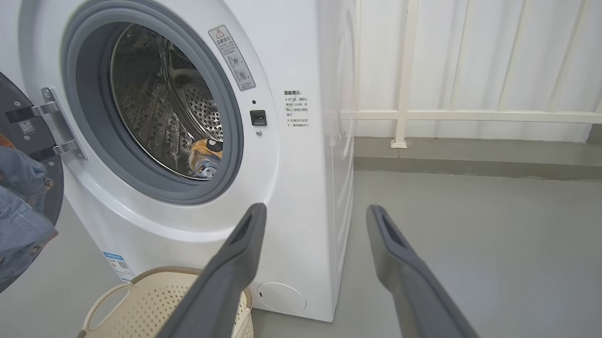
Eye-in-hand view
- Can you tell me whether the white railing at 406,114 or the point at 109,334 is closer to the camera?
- The point at 109,334.
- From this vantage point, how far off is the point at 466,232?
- 71.5 centimetres.
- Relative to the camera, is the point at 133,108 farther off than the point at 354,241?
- No.
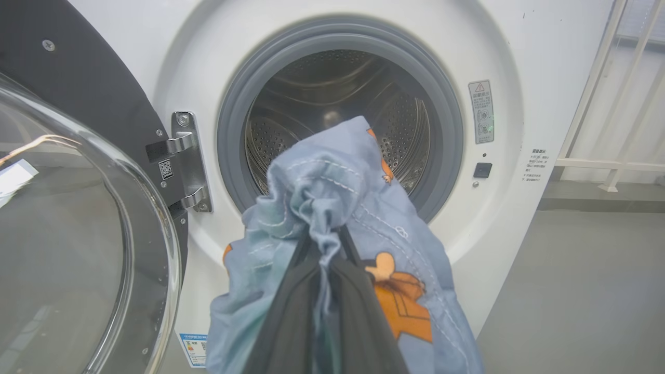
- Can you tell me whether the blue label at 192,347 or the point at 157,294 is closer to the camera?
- The point at 157,294.
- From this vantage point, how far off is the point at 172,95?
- 30.2 centimetres.
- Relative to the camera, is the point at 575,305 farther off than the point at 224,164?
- Yes.
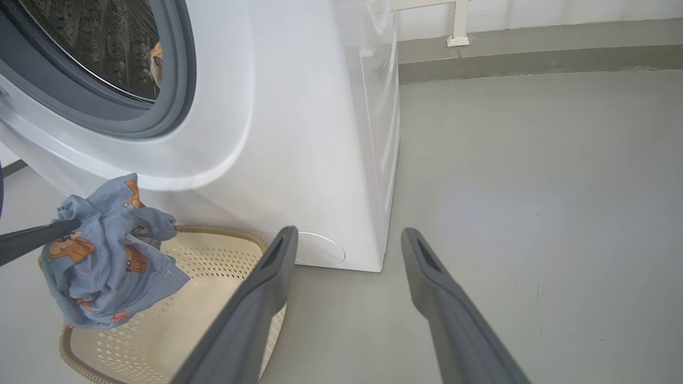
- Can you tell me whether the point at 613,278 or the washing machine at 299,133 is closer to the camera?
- The washing machine at 299,133.
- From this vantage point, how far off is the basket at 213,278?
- 51.1 centimetres.
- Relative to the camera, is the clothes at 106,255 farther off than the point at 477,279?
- No.
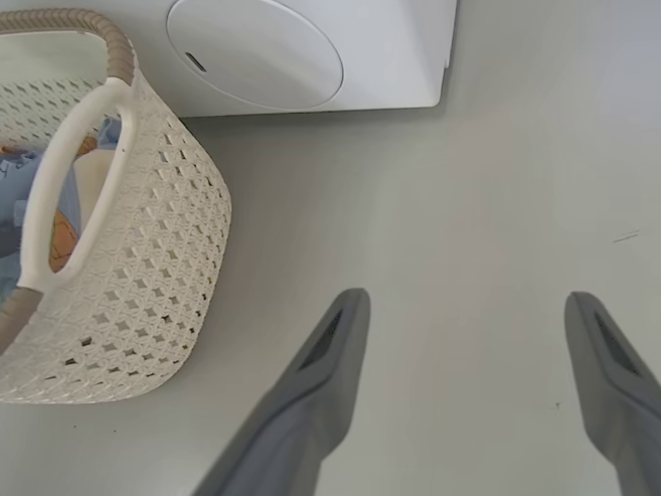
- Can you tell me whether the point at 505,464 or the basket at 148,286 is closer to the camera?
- The point at 505,464.
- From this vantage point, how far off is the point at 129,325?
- 29.4 centimetres.
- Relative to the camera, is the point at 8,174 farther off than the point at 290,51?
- Yes.
